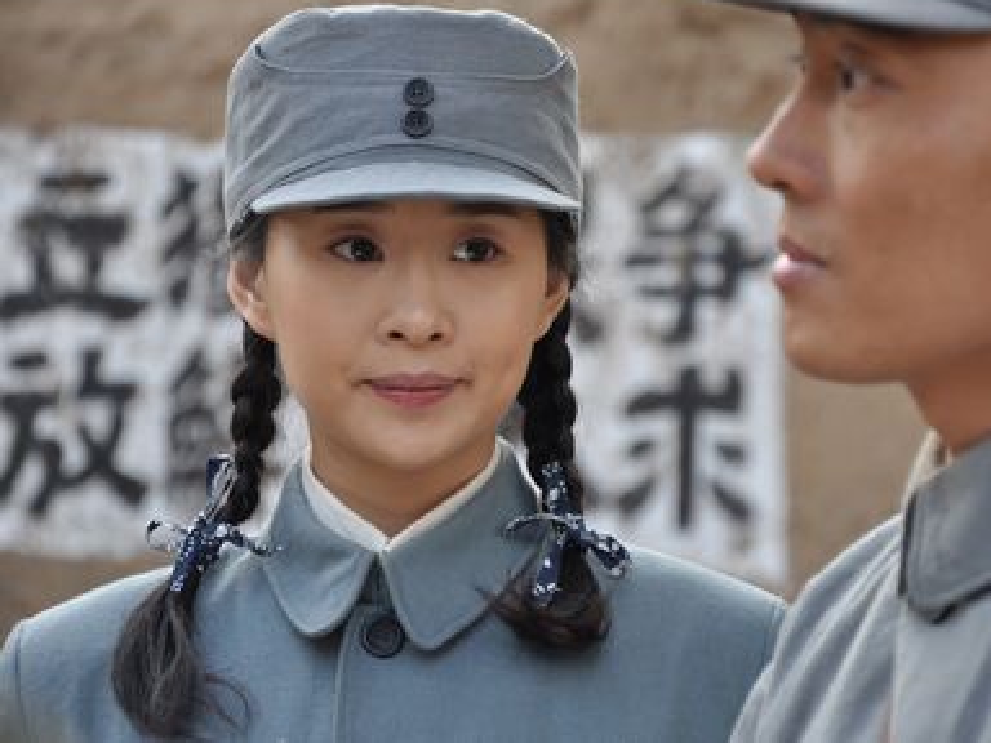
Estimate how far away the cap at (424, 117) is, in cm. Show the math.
Edges: (224, 121), (578, 103)
True size ≈ 18.7 cm
Apparent size = sqrt((578 - 224)^2 + (121 - 103)^2) = 354 px
Focal length ≈ 5040 px
Distance = focal length * true size / apparent size = 5040 * 18.7 / 354 = 266.2 cm
